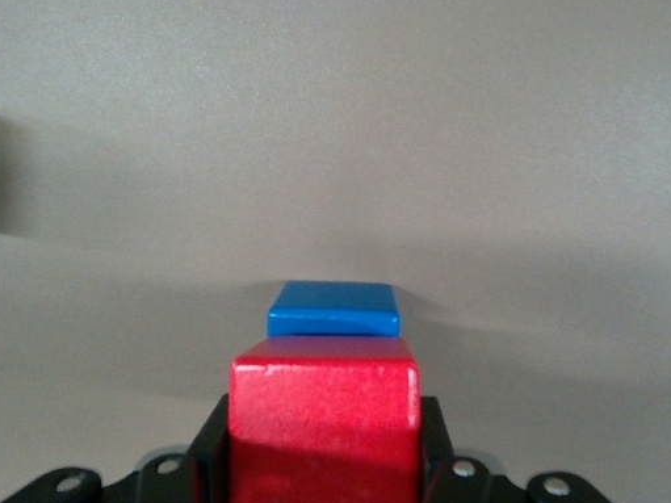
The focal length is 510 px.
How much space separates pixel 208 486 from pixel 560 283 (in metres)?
0.177

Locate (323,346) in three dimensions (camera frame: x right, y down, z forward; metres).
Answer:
(-0.003, 0.029, 0.158)

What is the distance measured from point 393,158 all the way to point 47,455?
224 millimetres

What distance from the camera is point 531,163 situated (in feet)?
0.731

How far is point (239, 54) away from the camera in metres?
0.223

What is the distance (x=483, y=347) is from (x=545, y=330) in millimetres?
30

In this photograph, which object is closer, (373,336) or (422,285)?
(373,336)

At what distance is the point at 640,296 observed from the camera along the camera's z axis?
229 millimetres

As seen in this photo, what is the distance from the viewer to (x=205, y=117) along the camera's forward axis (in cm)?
22.8

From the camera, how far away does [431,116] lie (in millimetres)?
222

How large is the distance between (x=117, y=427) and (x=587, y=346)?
23.1 cm

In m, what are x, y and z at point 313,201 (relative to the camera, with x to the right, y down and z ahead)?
(-0.010, -0.023, 0.232)

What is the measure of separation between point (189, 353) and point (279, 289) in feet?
0.177

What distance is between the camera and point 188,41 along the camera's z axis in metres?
0.223

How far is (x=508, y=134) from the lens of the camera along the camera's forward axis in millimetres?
221

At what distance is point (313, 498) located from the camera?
13.2cm

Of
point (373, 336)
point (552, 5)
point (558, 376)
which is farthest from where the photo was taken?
point (558, 376)

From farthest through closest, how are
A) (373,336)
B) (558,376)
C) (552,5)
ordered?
1. (558,376)
2. (552,5)
3. (373,336)

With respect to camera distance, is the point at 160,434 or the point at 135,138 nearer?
the point at 135,138

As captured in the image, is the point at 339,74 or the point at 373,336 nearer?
the point at 373,336

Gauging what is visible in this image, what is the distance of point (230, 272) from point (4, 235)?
0.106 m

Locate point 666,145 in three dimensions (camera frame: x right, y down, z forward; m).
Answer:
(0.149, -0.048, 0.217)

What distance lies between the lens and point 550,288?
0.760ft
